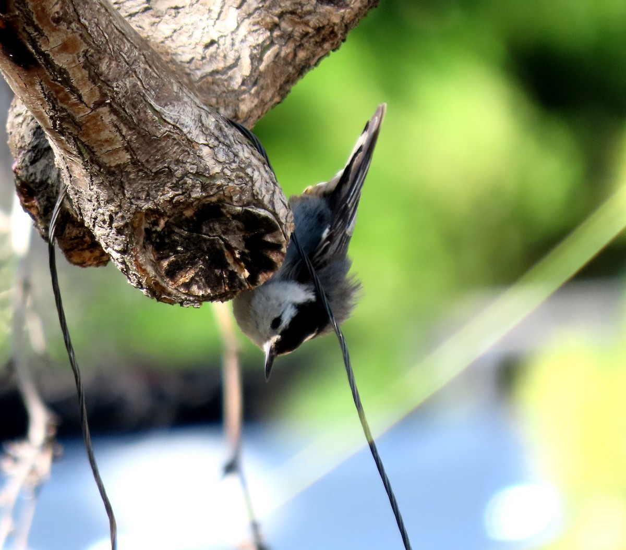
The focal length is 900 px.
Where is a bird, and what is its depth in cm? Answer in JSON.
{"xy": [326, 253], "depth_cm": 36.9}
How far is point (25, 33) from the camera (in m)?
0.248
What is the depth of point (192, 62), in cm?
33.1
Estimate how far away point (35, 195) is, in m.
0.331
